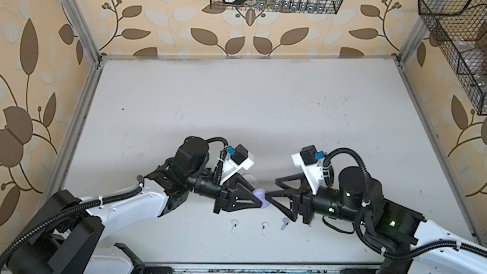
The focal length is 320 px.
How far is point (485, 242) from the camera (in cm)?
85.8
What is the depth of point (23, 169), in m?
0.853
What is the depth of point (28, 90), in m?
0.873
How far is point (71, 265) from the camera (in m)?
0.423
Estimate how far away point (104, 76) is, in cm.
119.5
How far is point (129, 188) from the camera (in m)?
0.572
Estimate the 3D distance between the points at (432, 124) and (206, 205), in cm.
84.4
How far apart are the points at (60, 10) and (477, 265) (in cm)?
121.5
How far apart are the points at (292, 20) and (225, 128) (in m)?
0.448
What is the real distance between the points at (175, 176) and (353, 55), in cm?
89.0
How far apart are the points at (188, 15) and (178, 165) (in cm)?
60.4
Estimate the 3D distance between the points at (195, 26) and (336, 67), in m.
0.549
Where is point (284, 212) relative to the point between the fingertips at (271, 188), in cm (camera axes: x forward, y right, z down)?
-5.6, 2.0, 3.4
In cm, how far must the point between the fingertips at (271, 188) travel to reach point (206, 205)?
14.9
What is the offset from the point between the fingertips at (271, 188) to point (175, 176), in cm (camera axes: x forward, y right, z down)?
-3.9, -20.8, -3.7
